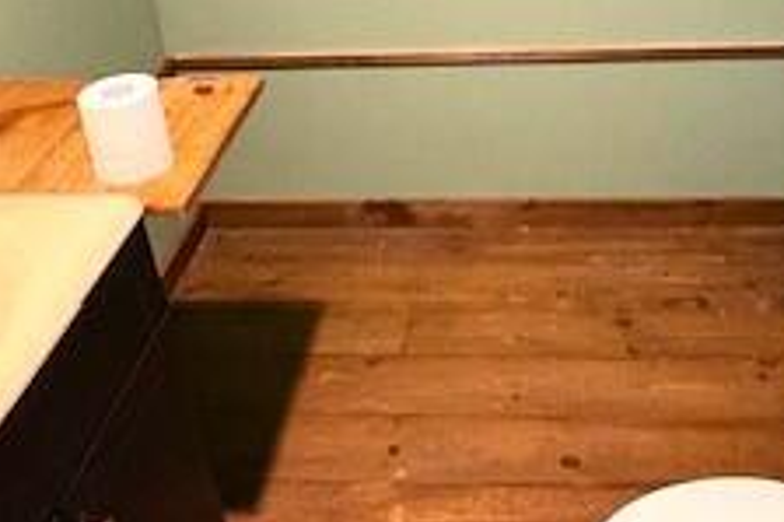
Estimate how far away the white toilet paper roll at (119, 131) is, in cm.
111.1
